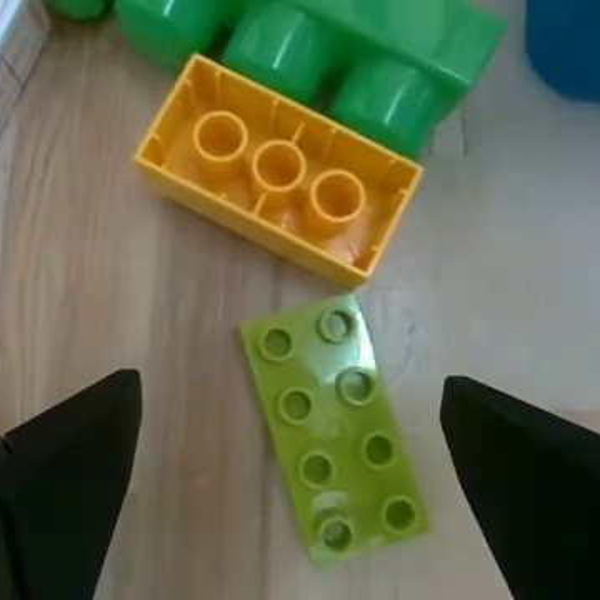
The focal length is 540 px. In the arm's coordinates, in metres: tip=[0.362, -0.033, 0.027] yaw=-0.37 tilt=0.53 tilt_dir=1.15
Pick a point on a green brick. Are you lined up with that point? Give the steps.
Green brick: pixel (320, 389)
Going straight down, the gripper lands at: (279, 394)
Offset right in the picture ≈ 0.010 m
Offset up in the picture ≈ 0.001 m
Picture right, in the arm's axes = (cos(yaw), sin(yaw)) = (cos(-0.37), sin(-0.37)) = (0.932, -0.362)
Picture up, in the arm's axes = (-sin(yaw), cos(yaw)) = (0.362, 0.932)
Move = offset right * picture right + offset up * picture up = 0.010 * (0.932, -0.362) + 0.001 * (0.362, 0.932) = (0.010, -0.003) m
Goal = tip + move = (0.362, -0.033) + (0.010, -0.003) = (0.372, -0.036) m
Distance to move = sqrt(0.010^2 + (-0.003)^2) = 0.010 m
Lined up (within 0.02 m)? 0.010 < 0.02, so yes
